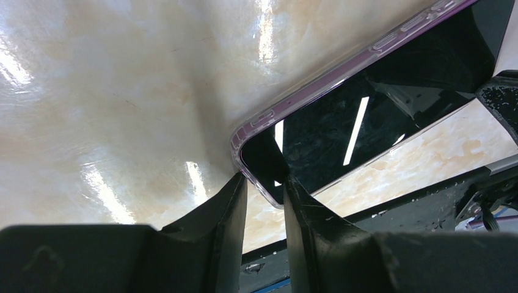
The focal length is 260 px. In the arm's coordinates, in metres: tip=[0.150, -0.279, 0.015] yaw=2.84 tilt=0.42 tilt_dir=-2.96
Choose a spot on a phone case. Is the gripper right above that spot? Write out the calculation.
Phone case: pixel (389, 43)
Where the gripper would land: (263, 180)
Error right in the picture ≈ 0.061 m
Error up in the picture ≈ 0.070 m
Picture right, in the arm's axes = (cos(yaw), sin(yaw)) = (cos(2.84), sin(2.84)) = (-0.955, 0.297)
Picture up, in the arm's axes = (-sin(yaw), cos(yaw)) = (-0.297, -0.955)
Move = error right × picture right + error up × picture up = 0.061 × (-0.955, 0.297) + 0.070 × (-0.297, -0.955) = (-0.079, -0.049) m
New position = tip + move = (0.150, -0.279) + (-0.079, -0.049) = (0.071, -0.328) m
Length of the move = √((-0.079)² + (-0.049)²) = 0.093 m
Lined up (within 0.02 m)? 0.093 ≥ 0.02, so no
